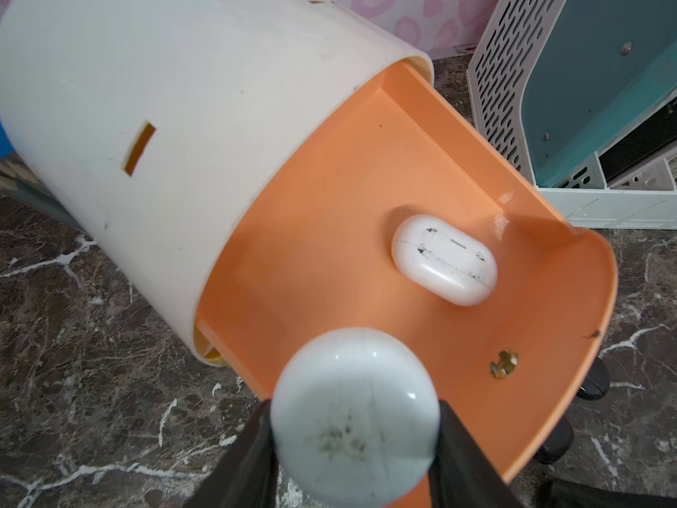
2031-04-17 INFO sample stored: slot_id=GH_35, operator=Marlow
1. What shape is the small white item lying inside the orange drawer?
A rounded oblong, like a pill
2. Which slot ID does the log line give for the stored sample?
The log line gives the slot ID as GH_35.
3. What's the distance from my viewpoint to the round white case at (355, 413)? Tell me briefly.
74 millimeters, roughly.
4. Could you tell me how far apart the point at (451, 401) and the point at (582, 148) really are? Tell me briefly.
239 millimeters or so.
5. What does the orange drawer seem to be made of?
The orange drawer seems to be made of plastic.
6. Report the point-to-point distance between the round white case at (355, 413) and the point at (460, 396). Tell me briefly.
About 109 millimeters.
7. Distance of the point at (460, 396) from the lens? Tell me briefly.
154 millimeters.
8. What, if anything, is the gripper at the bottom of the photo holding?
The gripper seems to be holding a round, glossy white object with dark smudges on it.
